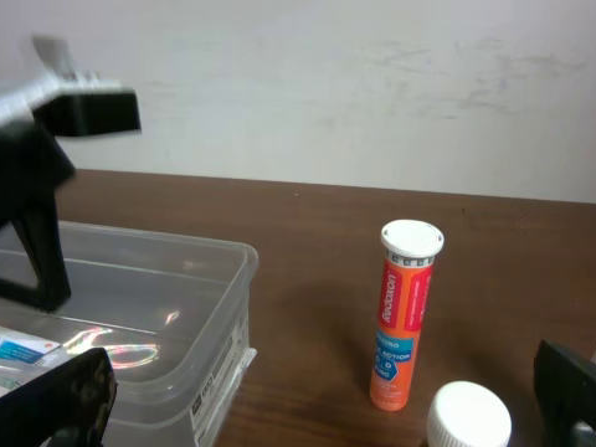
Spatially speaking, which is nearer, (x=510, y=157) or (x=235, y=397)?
(x=235, y=397)

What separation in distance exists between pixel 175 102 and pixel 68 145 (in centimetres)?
21.7

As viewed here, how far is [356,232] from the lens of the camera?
1.622ft

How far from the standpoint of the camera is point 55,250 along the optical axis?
0.709ft

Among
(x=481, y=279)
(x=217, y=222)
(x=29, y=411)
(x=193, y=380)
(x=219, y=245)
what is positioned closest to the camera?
(x=29, y=411)

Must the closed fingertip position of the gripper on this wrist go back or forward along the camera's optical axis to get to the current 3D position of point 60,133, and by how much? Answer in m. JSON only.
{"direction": "forward", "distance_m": 0.106}

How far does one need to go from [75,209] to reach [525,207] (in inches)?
24.42

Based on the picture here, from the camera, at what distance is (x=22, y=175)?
0.176m

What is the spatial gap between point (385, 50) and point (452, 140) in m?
0.153

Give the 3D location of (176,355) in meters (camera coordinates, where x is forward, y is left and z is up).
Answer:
(0.325, 0.097, -0.106)

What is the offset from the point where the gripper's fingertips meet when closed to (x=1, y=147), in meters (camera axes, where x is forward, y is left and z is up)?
(0.072, 0.124, 0.066)

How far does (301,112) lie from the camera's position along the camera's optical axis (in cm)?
57.3

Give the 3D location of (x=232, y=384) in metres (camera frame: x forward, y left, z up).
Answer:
(0.287, 0.046, -0.114)

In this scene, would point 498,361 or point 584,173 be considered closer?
point 498,361

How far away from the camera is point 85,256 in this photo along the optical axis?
32.0 cm

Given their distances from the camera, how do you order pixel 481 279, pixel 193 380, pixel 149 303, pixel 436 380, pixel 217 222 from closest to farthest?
pixel 193 380
pixel 436 380
pixel 149 303
pixel 481 279
pixel 217 222

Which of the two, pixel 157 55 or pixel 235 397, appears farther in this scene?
pixel 157 55

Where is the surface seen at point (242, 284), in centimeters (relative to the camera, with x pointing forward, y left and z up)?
(25.9, 3.5, -3.9)

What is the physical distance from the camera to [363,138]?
1.885 feet

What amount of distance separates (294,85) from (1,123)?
0.431 m

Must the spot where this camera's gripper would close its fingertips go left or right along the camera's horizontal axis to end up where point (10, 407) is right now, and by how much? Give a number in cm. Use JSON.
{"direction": "left", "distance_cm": 4.7}

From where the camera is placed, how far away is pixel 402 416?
274 mm

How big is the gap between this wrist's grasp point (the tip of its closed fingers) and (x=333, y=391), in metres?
0.218

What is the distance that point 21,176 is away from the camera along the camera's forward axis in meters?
0.176

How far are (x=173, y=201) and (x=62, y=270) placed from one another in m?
0.359

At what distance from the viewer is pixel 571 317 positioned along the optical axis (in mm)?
358

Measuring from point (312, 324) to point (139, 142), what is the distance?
45.0 centimetres
